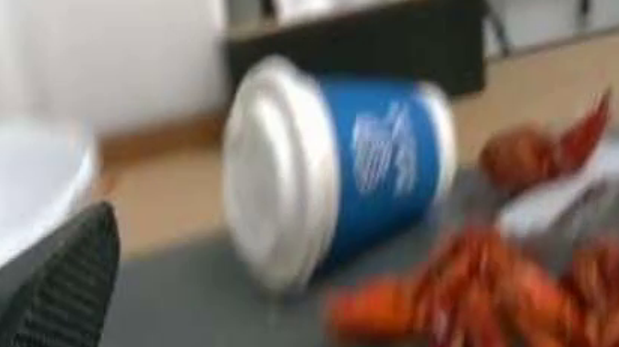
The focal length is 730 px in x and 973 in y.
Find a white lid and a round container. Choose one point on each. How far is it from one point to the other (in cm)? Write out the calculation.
White lid: pixel (278, 156), depth ≈ 35.9 cm
Round container: pixel (338, 161), depth ≈ 36.9 cm
Gap in the image plane ≈ 2.9 cm
Depth gap = 36.9 − 35.9 = 1.0 cm
Total distance = √(gap in the image plane² + depth gap²) = √(2.9² + 1.0²) = 3.1 cm
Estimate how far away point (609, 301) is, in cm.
28.3
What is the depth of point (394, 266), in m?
0.388
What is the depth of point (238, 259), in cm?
43.0
